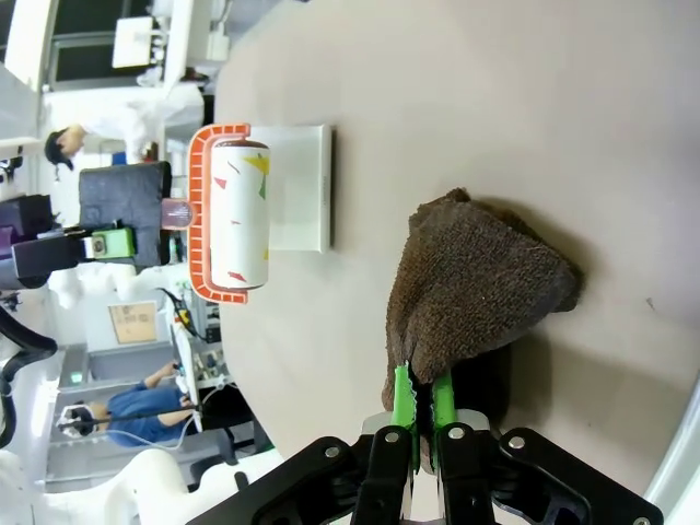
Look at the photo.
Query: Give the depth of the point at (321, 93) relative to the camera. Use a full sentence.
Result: The estimated depth of the point at (321, 93) from the camera is 0.326 m.
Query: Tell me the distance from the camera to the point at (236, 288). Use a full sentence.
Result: In camera coordinates, the point at (236, 288) has a depth of 0.281 m.
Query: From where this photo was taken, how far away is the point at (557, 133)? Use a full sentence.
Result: The z-distance from the camera to the point at (557, 133) is 0.148 m.
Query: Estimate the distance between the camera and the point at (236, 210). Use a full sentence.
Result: Relative to the camera, the point at (236, 210) sits at a depth of 0.261 m.
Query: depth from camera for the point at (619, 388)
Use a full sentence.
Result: In this image, the depth of the point at (619, 388) is roughly 0.133 m.
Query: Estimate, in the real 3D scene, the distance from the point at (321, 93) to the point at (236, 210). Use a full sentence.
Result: Measured point to point, the point at (321, 93) and the point at (236, 210) are 0.143 m apart.
